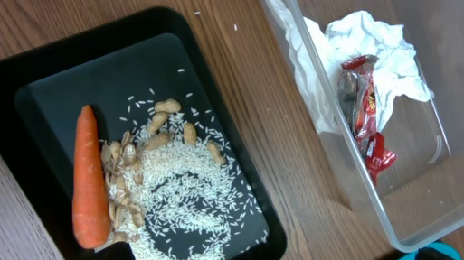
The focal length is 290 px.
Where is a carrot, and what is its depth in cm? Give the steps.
Position in the image: (91, 222)
Opposite edges: (80, 113), (93, 247)
Span in pixels = √((93 − 80)² + (247 − 113)²) = 135 px
Physical span ≈ 12.7 cm
Distance from the camera = focal length × physical span ÷ span in pixels = 290 × 12.7 ÷ 135 = 27.3 cm
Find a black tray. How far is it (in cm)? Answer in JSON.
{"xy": [40, 167], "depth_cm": 27.4}
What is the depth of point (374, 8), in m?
0.353
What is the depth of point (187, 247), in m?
0.314
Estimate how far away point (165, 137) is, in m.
0.301
